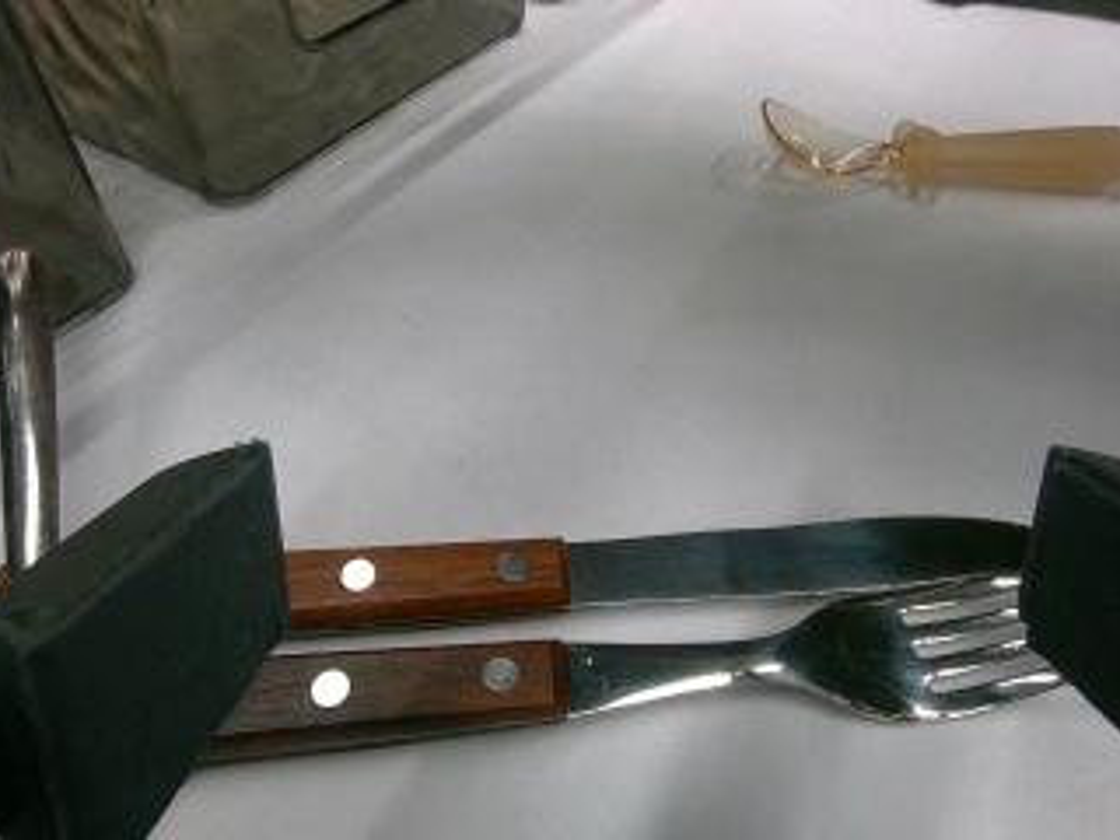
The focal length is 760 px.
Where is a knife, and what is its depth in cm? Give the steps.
Position in the image: (453, 582)
Edge pixels: (656, 537), (660, 600)
Apparent span = √((660 - 656)² + (600 - 537)²) = 63 px
True span ≈ 1.2 cm
Distance from the camera = focal length × true span / apparent span = 760 × 1.2 / 63 = 14.5 cm
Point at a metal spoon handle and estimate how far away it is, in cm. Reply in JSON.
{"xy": [19, 295], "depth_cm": 14.4}
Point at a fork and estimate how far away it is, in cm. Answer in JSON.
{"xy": [911, 656], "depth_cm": 13.7}
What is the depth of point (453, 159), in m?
0.23
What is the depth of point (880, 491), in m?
0.17
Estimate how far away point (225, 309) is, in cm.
18.5
